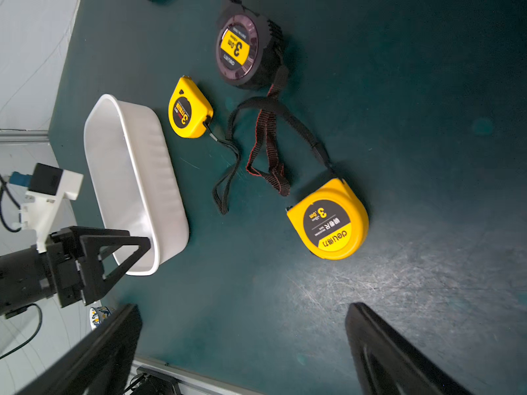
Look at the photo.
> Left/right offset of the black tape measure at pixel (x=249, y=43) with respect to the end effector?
Right 0.009 m
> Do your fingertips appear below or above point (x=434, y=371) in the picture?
Above
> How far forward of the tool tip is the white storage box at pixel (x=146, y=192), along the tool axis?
0.197 m
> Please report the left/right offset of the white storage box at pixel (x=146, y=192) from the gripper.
Left 0.121 m
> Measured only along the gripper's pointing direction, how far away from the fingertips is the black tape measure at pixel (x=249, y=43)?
0.157 m
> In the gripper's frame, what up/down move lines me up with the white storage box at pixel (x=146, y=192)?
Down 0.042 m
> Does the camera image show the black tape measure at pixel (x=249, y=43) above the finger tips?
Yes
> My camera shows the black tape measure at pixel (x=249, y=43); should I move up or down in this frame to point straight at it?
Up
